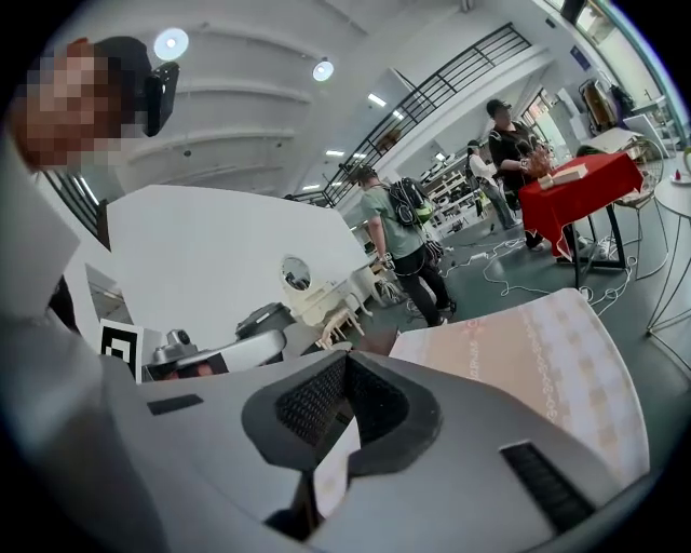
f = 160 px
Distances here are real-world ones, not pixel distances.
> How far is it from point <447, 268> over to point <289, 206>?
9.8 ft
> Would you say point <436, 198> sits under 30 ft away from the camera? (yes/no)
Yes
> Calculate the distance from point <388, 314> to point <436, 198>.
11.4 ft
> From where this photo was taken, how far away is point <276, 170>?
18.6 ft
